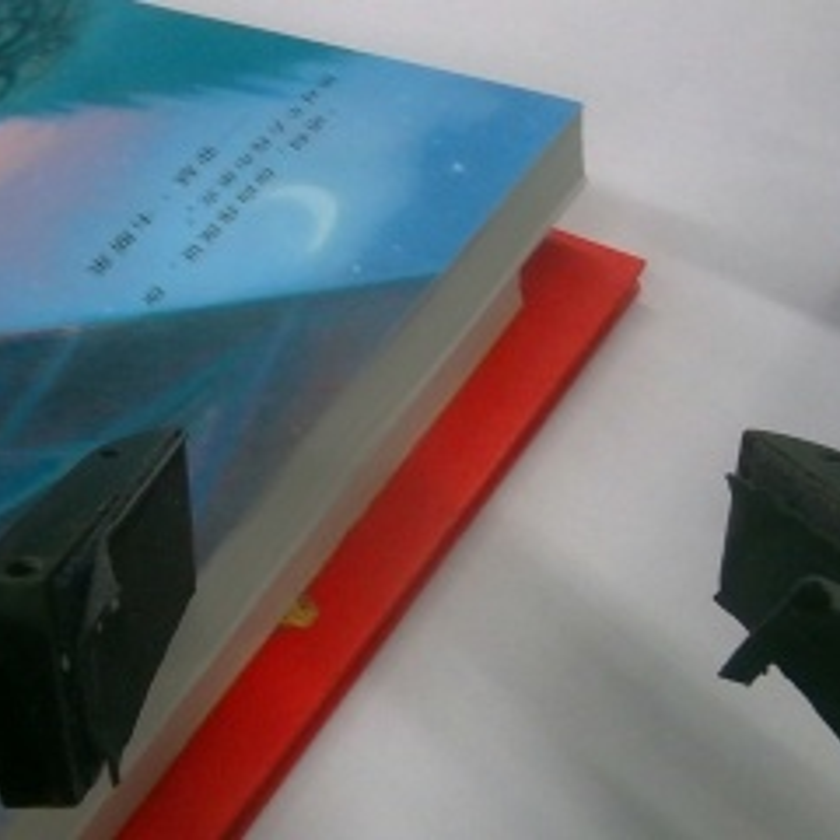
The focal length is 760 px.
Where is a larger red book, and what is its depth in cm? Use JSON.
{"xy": [582, 278], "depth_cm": 17.0}
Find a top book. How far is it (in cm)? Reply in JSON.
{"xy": [64, 222], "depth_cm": 16.4}
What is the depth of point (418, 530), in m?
0.148
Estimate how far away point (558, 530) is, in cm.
15.3
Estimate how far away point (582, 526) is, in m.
0.152
